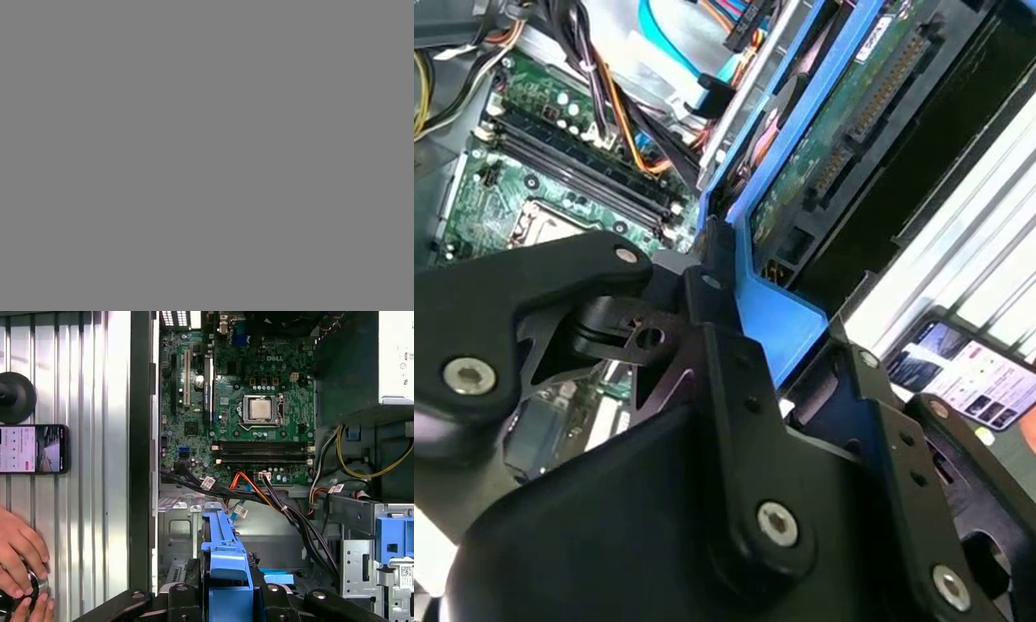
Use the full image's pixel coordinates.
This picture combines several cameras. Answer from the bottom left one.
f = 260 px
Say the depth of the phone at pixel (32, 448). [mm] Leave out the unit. 403
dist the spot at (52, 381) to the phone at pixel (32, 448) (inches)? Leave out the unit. 4.5
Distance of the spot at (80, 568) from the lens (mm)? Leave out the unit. 421
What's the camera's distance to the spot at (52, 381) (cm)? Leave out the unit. 41.8
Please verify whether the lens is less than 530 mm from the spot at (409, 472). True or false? true
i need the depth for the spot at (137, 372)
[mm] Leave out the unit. 247
